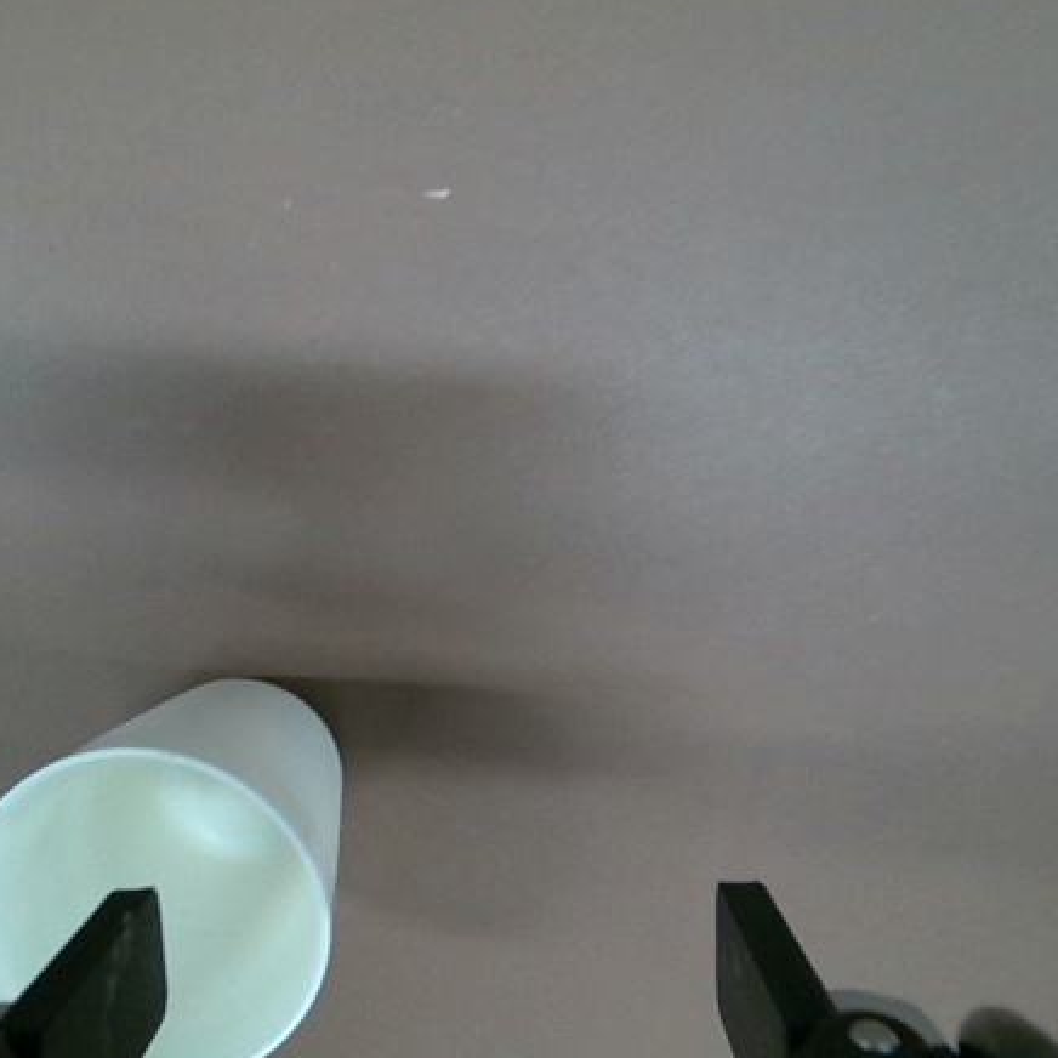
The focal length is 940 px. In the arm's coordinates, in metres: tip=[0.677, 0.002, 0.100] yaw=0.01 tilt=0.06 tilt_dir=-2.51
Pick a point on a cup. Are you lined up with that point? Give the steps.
Cup: at (207, 801)
Spot straight below the gripper: (474, 720)
Offset right in the picture ≈ -0.075 m
Offset up in the picture ≈ -0.024 m
Picture right, in the arm's axes = (cos(yaw), sin(yaw)) = (cos(0.01), sin(0.01)) = (1.000, 0.010)
Picture up, in the arm's axes = (-sin(yaw), cos(yaw)) = (-0.010, 1.000)
Move = offset right × picture right + offset up × picture up = -0.075 × (1.000, 0.010) + (-0.024) × (-0.010, 1.000) = (-0.075, -0.025) m
Target = tip + move = (0.677, 0.002) + (-0.075, -0.025) = (0.602, -0.023) m
Length of the move = √((-0.075)² + (-0.025)²) = 0.079 m
Lined up (within 0.02 m)? 0.079 ≥ 0.02, so no
